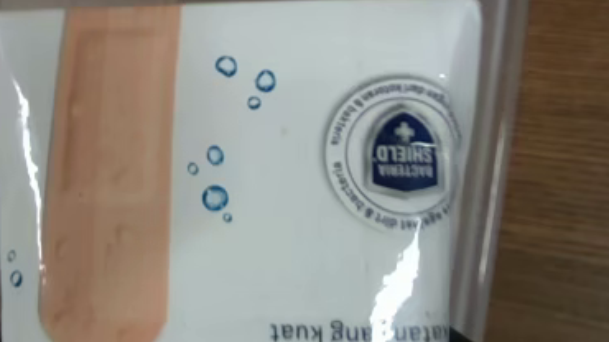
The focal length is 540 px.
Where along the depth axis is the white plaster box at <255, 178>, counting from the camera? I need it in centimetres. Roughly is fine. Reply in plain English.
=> The white plaster box at <255, 178> is at a depth of 7 cm.
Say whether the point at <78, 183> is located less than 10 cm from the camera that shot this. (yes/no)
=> yes
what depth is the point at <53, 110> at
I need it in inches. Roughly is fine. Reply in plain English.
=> From the lens, the point at <53, 110> is about 3 in away.
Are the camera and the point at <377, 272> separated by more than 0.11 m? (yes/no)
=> no
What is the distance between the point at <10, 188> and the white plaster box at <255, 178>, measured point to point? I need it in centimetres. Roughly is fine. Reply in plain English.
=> A string stretched from the point at <10, 188> to the white plaster box at <255, 178> would measure 4 cm.
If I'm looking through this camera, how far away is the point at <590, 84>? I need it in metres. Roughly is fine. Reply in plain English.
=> From where the picture was taken, the point at <590, 84> is about 0.21 m away.
